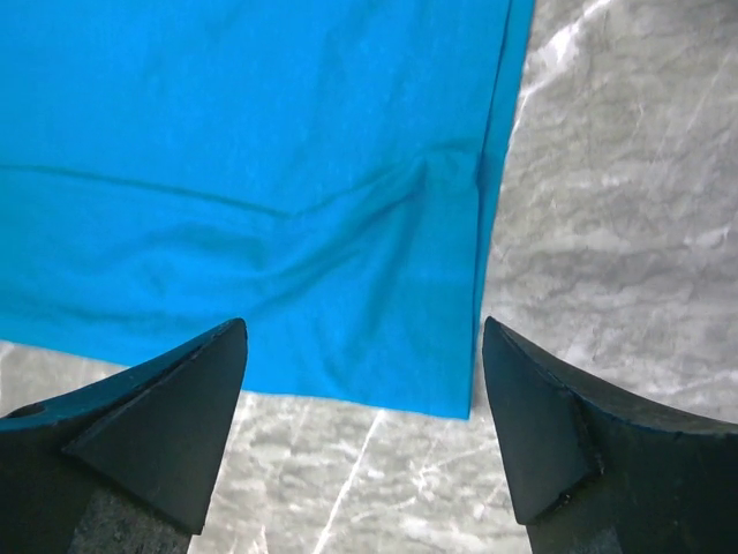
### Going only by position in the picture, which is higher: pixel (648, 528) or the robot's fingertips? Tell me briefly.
In the picture, the robot's fingertips appear higher than pixel (648, 528).

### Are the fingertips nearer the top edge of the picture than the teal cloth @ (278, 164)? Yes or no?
No.

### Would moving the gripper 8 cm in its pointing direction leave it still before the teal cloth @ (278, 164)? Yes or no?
Yes.

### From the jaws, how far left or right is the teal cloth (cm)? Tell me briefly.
It's 4.7 cm left.

